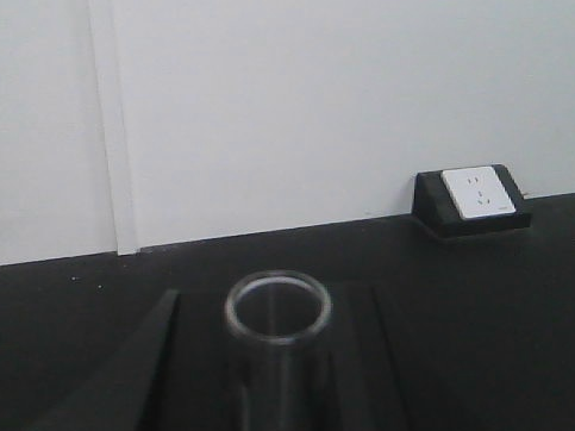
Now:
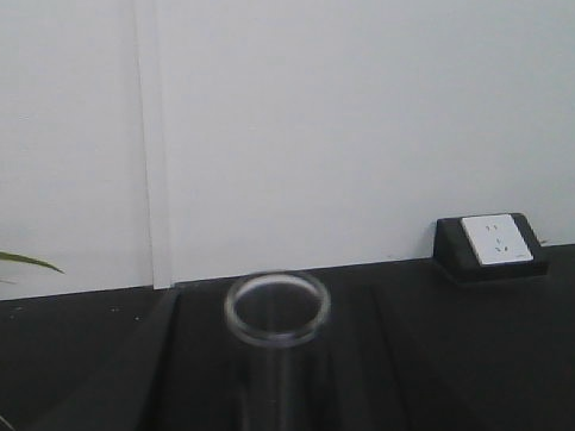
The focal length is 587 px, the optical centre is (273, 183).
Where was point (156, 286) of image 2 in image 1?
[120, 252]
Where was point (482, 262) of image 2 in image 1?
[464, 216]
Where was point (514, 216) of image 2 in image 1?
[496, 167]
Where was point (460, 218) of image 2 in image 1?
[440, 171]
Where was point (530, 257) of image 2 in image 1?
[512, 210]
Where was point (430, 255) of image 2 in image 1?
[410, 211]
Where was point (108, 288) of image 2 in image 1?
[68, 256]
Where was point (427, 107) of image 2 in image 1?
[406, 53]
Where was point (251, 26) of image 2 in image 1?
out of view
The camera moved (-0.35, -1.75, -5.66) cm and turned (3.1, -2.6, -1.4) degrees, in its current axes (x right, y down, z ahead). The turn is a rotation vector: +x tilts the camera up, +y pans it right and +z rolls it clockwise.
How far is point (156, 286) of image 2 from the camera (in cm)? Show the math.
Same point in image 1: (120, 252)
Lens distortion: small
Without the rotation = (120, 252) rotated by (-3.1, 2.6, 1.4) degrees = (145, 280)
Disparity in x = 145 - 156 = -11 px
Pixels from centre = 145 - 273 = -128 px
Depth = (focal length * move right - pixels from centre * move ahead) / disparity = (587 * (-0.35) - (-128) * (-5.66)) / (-11) = (-205.45 - 724.48) / (-11) = -929.93 / (-11) = 84.5 cm
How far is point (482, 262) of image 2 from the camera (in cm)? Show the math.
Same point in image 1: (464, 216)
Lens distortion: small
Without the rotation = (464, 216) rotated by (-3.1, 2.6, 1.4) degrees = (494, 254)
Disparity in x = 494 - 482 = 12 px
Pixels from centre = 494 - 273 = 221 px
Depth = (focal length * move right - pixels from centre * move ahead) / disparity = (587 * (-0.35) - 221 * (-5.66)) / 12 = (-205.45 - (-1250.86)) / 12 = 1045.41 / 12 = 87.1 cm
